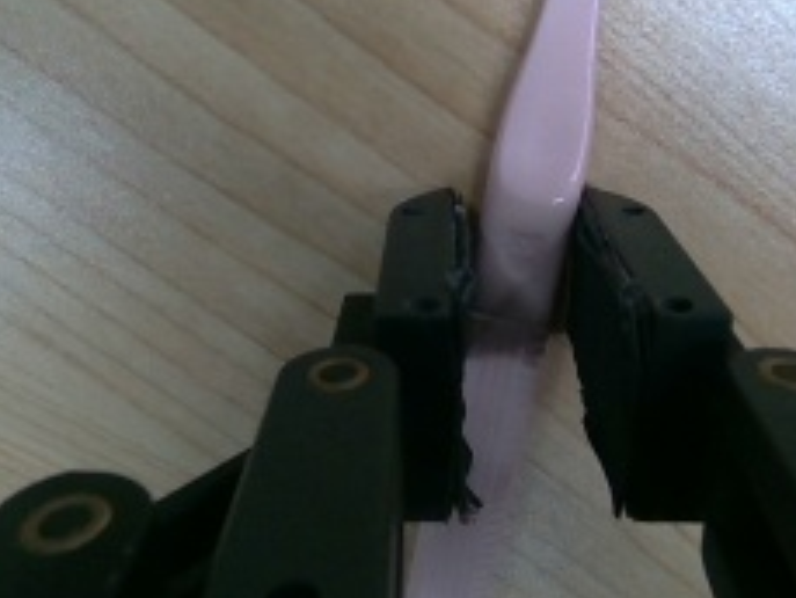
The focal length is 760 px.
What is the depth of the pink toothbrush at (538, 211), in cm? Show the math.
Real size ~ 1.1 cm
Edge pixels: (483, 200), (572, 218)
Apparent size = sqrt((572 - 483)**2 + (218 - 200)**2) = 91 px
Distance = focal length * real size / apparent size = 760 * 1.1 / 91 = 9.2 cm
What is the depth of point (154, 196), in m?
0.108
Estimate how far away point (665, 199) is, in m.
0.107
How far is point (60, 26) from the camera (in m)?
0.101
